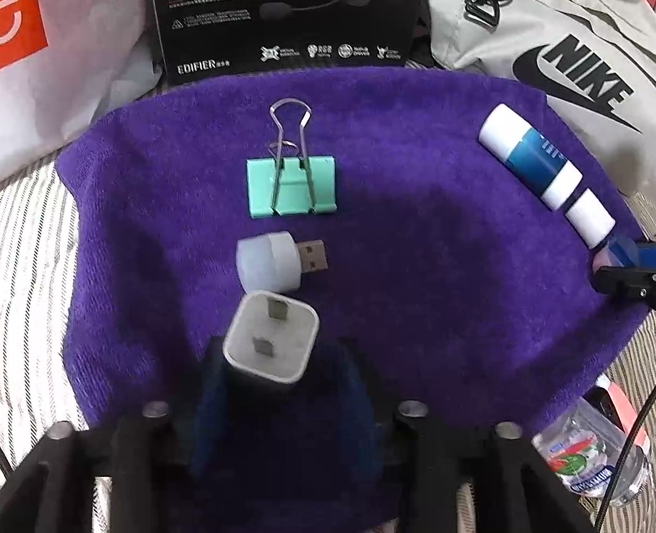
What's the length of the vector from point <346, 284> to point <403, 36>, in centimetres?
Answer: That's roughly 23.2 centimetres.
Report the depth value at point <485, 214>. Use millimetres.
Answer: Close to 180 millimetres.
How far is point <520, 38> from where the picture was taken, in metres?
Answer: 0.201 metres.
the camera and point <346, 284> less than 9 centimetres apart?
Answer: No
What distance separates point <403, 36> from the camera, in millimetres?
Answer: Looks like 233 millimetres.
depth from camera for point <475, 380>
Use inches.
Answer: Looks like 5.2 inches.
